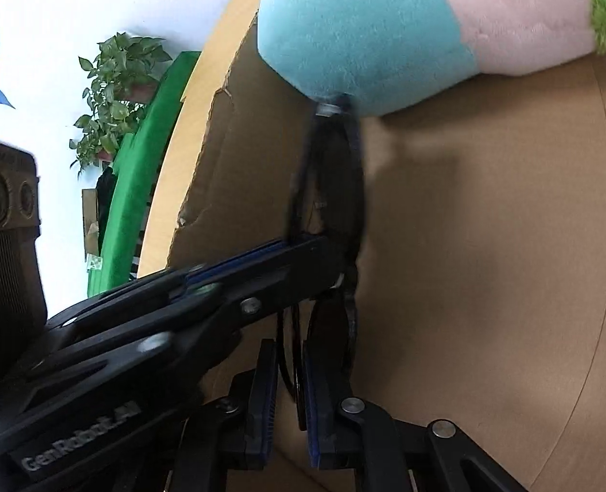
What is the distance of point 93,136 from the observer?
1.532 meters

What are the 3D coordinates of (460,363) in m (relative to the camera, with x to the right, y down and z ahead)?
(0.068, 0.049, 0.107)

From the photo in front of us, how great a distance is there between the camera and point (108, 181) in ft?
4.003

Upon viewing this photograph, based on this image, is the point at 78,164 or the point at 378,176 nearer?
the point at 378,176

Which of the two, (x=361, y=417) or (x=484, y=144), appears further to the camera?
(x=484, y=144)

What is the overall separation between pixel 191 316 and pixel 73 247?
91.14 inches

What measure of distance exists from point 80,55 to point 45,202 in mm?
1248

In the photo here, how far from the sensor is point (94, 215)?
1.137 meters

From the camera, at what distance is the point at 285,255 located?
0.102 m

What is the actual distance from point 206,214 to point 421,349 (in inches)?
4.70

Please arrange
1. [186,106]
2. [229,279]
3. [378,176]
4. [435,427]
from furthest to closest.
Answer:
[186,106] → [378,176] → [229,279] → [435,427]

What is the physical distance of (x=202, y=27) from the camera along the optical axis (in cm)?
75.0

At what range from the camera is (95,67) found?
789 millimetres

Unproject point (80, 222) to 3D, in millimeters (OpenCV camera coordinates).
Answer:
(-1614, -208, 1727)

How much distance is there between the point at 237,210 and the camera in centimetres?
14.8

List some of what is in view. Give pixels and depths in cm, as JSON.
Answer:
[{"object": "potted plant", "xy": [116, 88], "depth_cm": 76.9}]

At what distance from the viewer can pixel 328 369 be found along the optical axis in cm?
9.5

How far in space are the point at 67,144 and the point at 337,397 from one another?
2.395 metres
